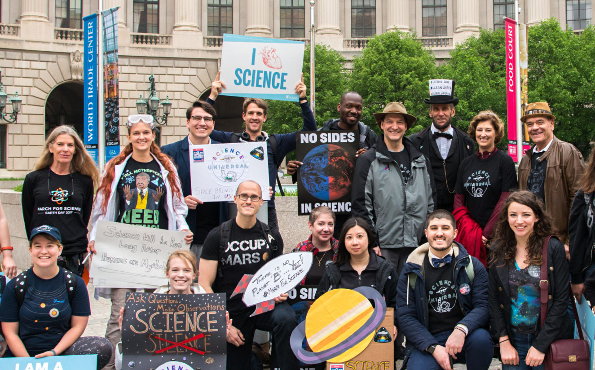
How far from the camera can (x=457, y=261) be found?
269 inches

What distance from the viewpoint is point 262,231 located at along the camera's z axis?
7734 mm

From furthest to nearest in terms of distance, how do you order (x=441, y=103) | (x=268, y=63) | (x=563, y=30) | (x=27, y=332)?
1. (x=563, y=30)
2. (x=268, y=63)
3. (x=441, y=103)
4. (x=27, y=332)

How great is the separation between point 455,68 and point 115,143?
789 inches

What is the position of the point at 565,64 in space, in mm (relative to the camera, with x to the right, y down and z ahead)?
(13062, -5856, 36307)

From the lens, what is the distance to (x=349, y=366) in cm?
684

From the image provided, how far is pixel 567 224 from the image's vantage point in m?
7.37

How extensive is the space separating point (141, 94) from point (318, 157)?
38989 millimetres

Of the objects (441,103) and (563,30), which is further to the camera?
(563,30)

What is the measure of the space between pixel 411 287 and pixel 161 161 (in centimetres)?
284

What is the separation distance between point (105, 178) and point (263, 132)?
196cm

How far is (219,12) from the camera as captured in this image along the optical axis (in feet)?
164

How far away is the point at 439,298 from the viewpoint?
22.7 feet

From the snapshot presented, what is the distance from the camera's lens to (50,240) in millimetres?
6874

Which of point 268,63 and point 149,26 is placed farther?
point 149,26

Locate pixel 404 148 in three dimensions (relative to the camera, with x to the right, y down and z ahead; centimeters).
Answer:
(113, -38, 811)

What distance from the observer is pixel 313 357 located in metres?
6.96

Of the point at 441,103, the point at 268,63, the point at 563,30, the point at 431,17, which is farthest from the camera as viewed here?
the point at 431,17

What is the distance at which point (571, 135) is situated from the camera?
119 ft

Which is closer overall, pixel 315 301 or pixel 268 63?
pixel 315 301

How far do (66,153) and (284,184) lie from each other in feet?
69.8

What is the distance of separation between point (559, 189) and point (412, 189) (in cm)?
148

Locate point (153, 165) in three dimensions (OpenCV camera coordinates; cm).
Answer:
(-143, -21, 800)
